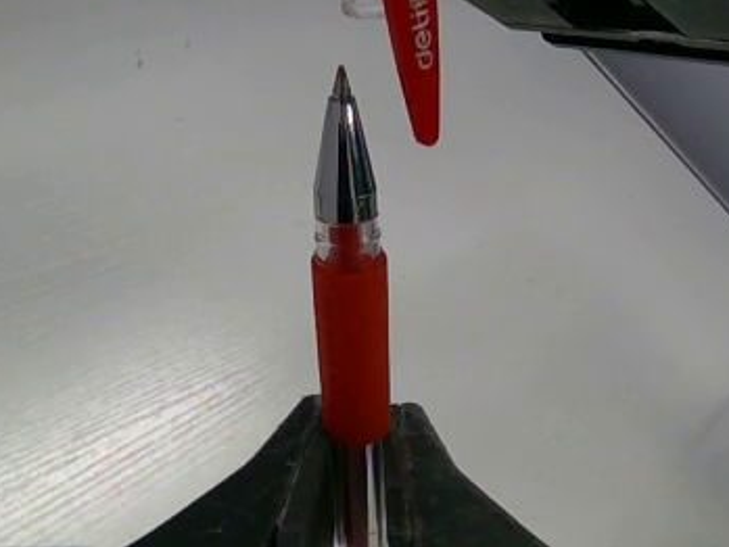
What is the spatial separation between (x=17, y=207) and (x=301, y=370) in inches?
7.07

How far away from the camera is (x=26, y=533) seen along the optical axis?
0.36 meters

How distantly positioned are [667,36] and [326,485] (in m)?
0.09

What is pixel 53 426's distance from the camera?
394 mm

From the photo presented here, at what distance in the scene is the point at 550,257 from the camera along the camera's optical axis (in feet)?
2.05

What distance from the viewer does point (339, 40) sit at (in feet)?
2.19

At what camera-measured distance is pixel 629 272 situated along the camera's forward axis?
0.66 m

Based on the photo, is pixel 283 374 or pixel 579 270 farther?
pixel 579 270

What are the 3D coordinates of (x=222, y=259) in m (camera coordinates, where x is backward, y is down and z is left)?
(-0.493, -0.007, 0.084)

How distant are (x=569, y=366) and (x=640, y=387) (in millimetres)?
64

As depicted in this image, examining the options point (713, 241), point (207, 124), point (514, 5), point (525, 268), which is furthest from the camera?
point (713, 241)

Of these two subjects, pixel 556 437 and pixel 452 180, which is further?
pixel 452 180

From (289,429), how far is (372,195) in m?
0.04

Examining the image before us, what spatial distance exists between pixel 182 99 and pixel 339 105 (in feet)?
1.57

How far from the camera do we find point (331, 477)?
0.13 m

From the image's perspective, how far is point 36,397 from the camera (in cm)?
39.8

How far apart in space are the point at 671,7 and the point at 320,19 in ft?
1.92

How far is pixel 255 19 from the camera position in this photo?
2.084 ft

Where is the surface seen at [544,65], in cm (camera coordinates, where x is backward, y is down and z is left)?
(-78.1, -19.6, -17.1)

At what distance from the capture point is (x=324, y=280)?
0.11 metres

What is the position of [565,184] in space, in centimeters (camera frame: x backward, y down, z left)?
(-68.8, -7.4, -16.9)

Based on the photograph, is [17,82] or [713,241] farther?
[713,241]

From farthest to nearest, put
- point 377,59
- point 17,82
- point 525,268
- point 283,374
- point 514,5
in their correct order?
1. point 377,59
2. point 525,268
3. point 17,82
4. point 283,374
5. point 514,5
